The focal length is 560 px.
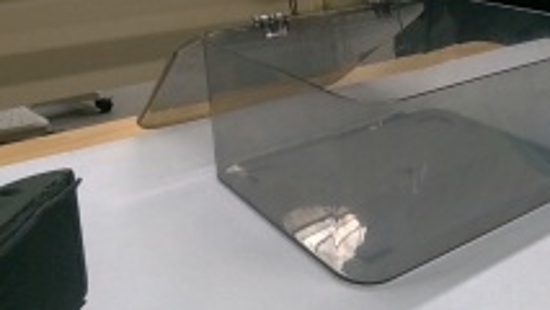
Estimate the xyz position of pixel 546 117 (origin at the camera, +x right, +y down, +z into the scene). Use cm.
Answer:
(14.9, -2.0, 30.2)

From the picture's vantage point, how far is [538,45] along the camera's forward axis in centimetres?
39.2

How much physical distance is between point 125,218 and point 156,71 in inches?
50.62

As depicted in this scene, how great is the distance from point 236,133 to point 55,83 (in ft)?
4.084

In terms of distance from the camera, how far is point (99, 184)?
15.13 inches

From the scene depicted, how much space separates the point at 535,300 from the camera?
0.261m

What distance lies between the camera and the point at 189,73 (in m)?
0.410

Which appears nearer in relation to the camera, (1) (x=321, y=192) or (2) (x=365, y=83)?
(1) (x=321, y=192)

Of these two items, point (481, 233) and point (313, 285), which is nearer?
point (313, 285)

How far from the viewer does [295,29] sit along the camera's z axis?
396 millimetres

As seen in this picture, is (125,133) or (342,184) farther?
(125,133)

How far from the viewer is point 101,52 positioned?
4.835 feet

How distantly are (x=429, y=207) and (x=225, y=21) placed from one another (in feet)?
4.663

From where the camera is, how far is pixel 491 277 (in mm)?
278

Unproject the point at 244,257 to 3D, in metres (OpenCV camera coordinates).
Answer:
(-0.016, 0.055, 0.303)

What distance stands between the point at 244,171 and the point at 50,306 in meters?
0.261

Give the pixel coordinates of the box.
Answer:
[414, 127]

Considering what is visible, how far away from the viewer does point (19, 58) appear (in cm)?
137.4
